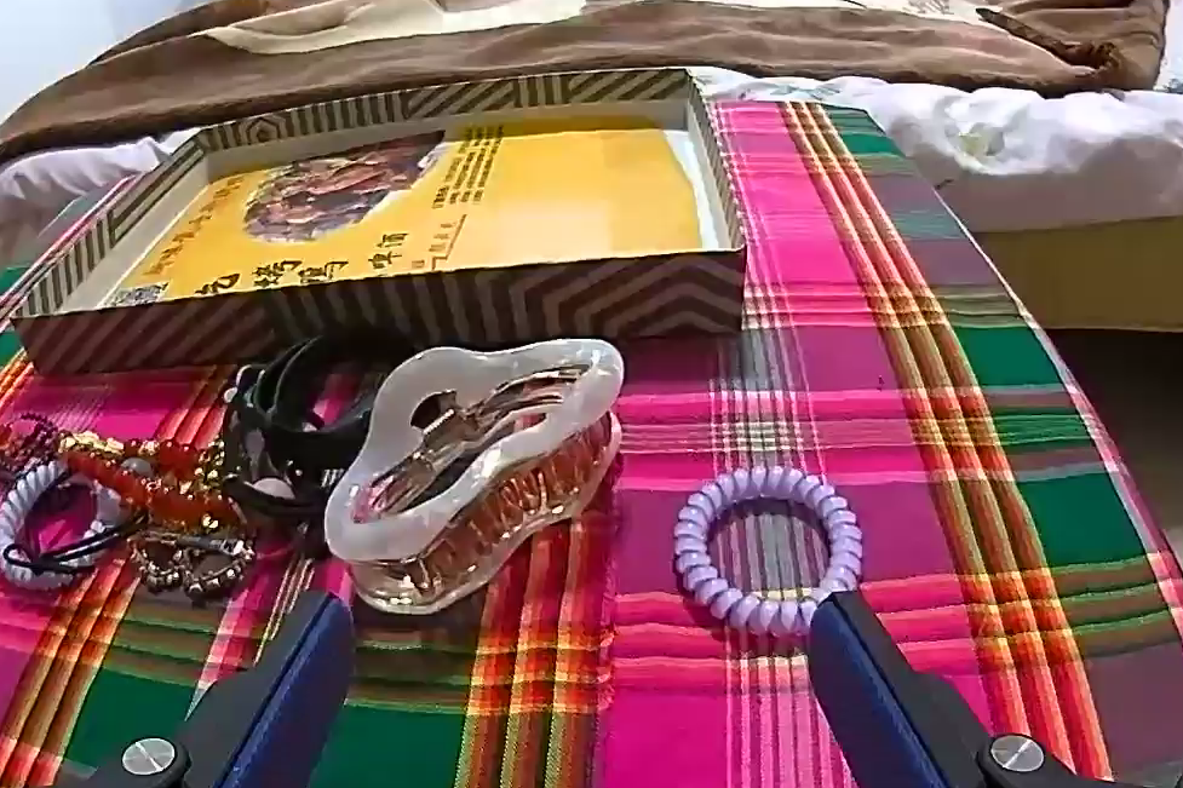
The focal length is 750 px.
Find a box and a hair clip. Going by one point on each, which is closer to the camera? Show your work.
Box: pixel (73, 328), depth ≈ 27.0 cm
Hair clip: pixel (483, 448), depth ≈ 19.2 cm
Compare the depths: 19.2 < 27.0
Closer to the camera: hair clip
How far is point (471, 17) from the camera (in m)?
0.917
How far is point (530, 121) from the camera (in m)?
0.430
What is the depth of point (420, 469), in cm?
19.0
